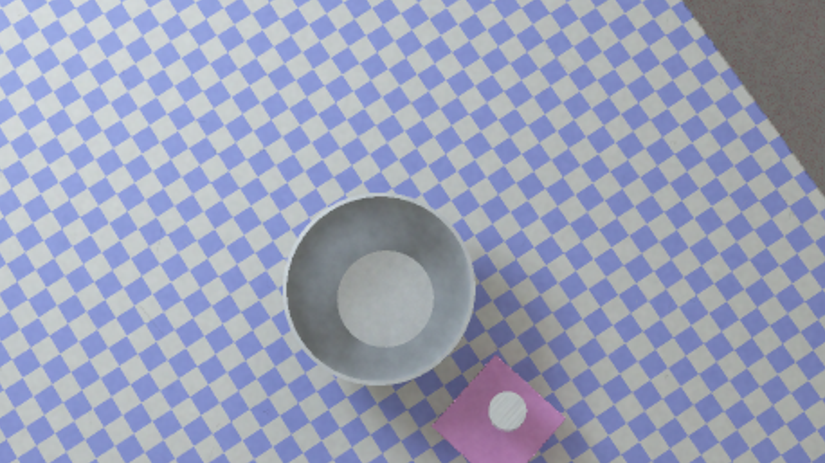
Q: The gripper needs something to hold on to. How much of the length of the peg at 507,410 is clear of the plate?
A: 2 in
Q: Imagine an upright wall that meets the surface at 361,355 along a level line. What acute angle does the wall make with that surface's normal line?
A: 56°
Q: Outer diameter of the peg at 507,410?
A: 1 in
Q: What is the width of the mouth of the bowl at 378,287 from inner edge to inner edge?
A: 5 in
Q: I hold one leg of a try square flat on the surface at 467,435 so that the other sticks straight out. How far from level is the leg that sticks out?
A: 90°
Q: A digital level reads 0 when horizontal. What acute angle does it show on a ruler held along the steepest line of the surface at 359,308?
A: 0°
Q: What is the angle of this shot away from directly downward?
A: 9°
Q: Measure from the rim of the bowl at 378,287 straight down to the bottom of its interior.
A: 3 in
